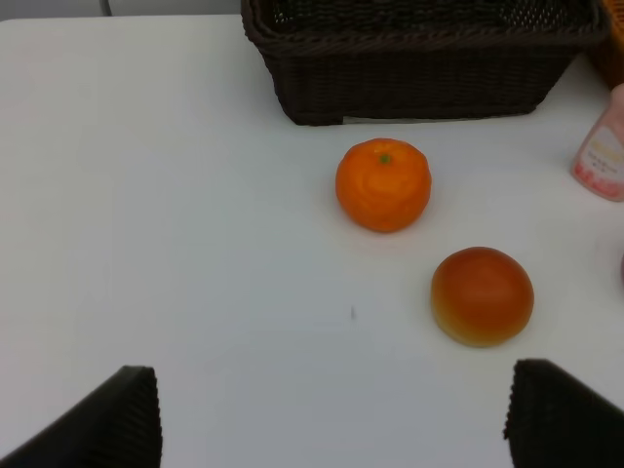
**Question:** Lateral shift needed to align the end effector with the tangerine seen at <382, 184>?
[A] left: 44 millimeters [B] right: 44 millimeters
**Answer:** [B] right: 44 millimeters

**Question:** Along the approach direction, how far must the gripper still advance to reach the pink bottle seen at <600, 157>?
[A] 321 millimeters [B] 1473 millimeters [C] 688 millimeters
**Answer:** [A] 321 millimeters

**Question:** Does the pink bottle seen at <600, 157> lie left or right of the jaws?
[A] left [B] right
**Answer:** [B] right

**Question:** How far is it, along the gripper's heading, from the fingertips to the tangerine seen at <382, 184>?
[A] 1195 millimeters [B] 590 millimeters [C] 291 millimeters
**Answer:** [C] 291 millimeters

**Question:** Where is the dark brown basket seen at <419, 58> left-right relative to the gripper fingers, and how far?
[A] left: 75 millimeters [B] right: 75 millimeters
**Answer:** [B] right: 75 millimeters

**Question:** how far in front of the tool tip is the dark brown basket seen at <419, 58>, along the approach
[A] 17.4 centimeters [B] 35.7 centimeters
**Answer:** [B] 35.7 centimeters

